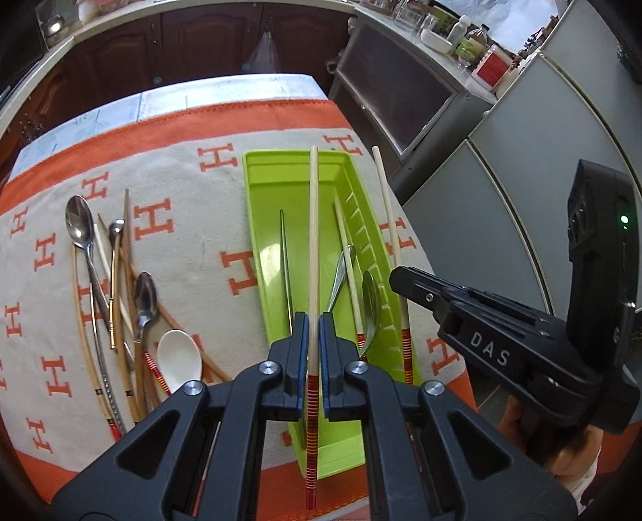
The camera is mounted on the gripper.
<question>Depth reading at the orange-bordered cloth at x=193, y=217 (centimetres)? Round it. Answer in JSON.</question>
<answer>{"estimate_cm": 23}</answer>
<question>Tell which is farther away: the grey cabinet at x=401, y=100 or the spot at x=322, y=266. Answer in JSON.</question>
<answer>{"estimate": "grey cabinet at x=401, y=100"}</answer>
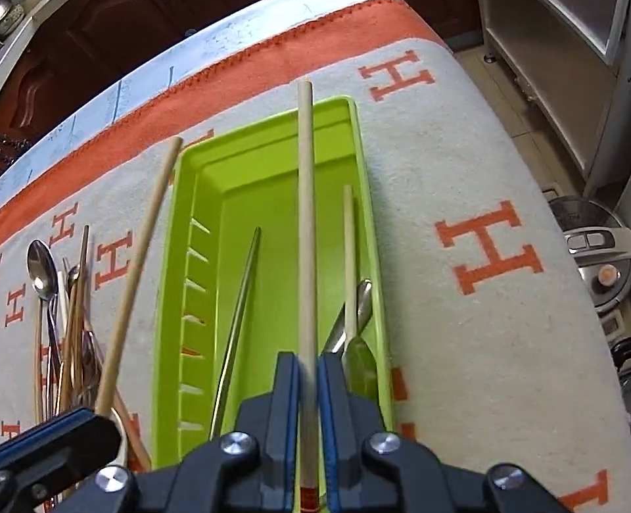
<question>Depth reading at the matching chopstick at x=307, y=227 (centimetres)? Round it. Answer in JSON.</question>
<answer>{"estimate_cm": 14}</answer>
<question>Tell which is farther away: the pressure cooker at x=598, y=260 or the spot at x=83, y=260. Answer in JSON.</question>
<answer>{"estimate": "pressure cooker at x=598, y=260"}</answer>
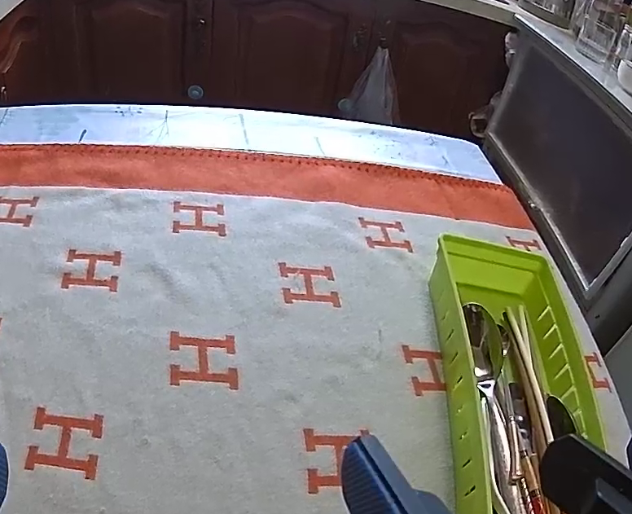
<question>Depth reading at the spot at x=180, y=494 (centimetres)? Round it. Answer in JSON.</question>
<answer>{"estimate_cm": 26}</answer>
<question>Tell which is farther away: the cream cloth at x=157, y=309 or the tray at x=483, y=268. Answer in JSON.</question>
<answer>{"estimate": "tray"}</answer>
